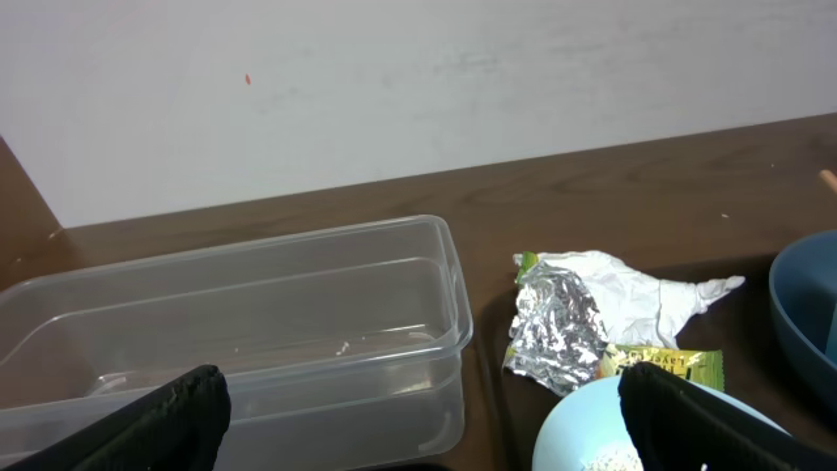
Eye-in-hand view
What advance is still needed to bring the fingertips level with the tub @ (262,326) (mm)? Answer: 206 millimeters
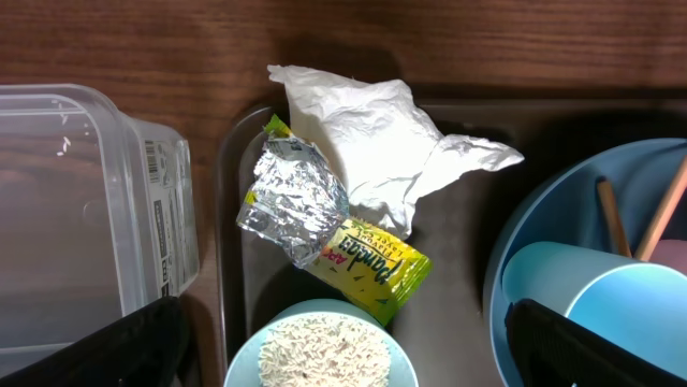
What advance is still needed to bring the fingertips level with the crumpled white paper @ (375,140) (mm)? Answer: 138 millimeters
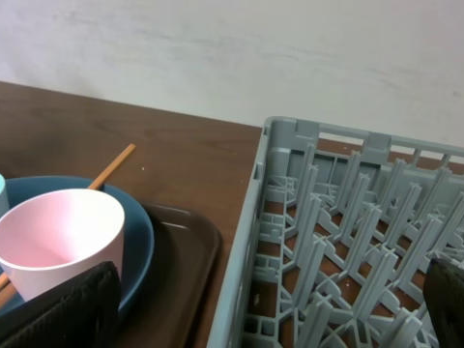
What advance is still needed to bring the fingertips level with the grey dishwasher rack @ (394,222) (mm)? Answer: 215 millimeters
